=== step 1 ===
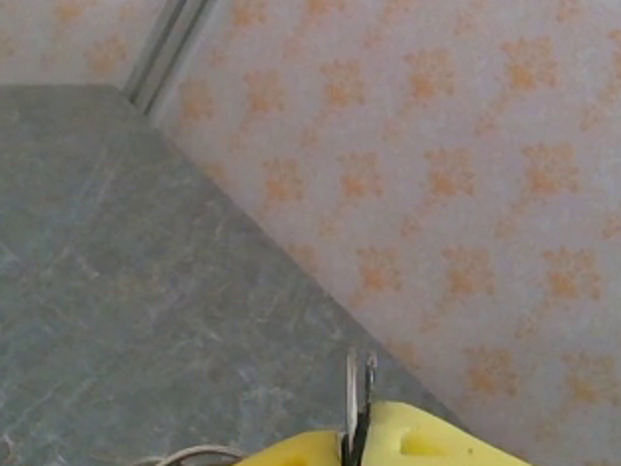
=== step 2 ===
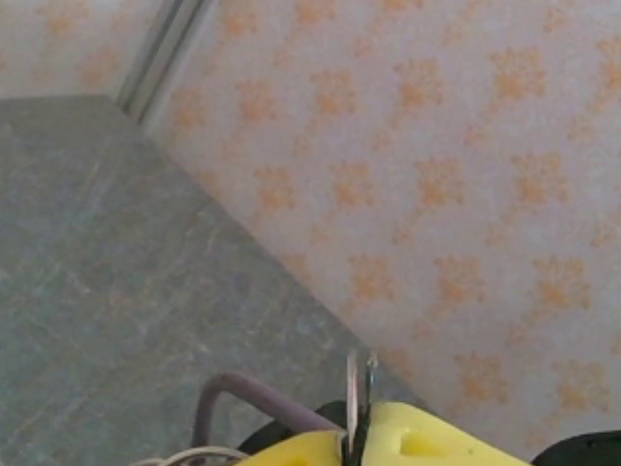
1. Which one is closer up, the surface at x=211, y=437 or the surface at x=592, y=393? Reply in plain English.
Comparing the surface at x=211, y=437 with the surface at x=592, y=393, the nearer to the camera is the surface at x=211, y=437.
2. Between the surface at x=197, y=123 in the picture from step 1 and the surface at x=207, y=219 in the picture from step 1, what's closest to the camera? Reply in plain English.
Between the surface at x=207, y=219 in the picture from step 1 and the surface at x=197, y=123 in the picture from step 1, the nearer to the camera turns out to be the surface at x=207, y=219 in the picture from step 1.
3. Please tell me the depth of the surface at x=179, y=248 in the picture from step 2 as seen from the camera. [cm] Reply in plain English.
The distance from the camera to the surface at x=179, y=248 in the picture from step 2 is 71.6 centimeters.
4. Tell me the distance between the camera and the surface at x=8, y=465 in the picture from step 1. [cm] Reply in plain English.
Judging by eye, the surface at x=8, y=465 in the picture from step 1 is 44.5 centimeters from the camera.
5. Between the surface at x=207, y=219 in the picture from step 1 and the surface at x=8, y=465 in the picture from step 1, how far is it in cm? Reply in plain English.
Straight-line distance, the surface at x=8, y=465 in the picture from step 1 to the surface at x=207, y=219 in the picture from step 1: 34.2 centimeters.
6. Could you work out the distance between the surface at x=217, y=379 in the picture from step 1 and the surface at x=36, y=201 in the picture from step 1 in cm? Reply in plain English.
The distance of the surface at x=217, y=379 in the picture from step 1 from the surface at x=36, y=201 in the picture from step 1 is about 20.8 centimeters.
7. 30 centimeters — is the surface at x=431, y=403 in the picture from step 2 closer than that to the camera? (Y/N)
N.
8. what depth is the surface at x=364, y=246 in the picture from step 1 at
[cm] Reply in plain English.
The photo places the surface at x=364, y=246 in the picture from step 1 at a depth of 78.5 centimeters.
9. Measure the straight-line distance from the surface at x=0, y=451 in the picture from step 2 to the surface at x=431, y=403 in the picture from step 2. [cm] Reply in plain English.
The surface at x=431, y=403 in the picture from step 2 lies at a distance from the surface at x=0, y=451 in the picture from step 2 of about 42.7 centimeters.
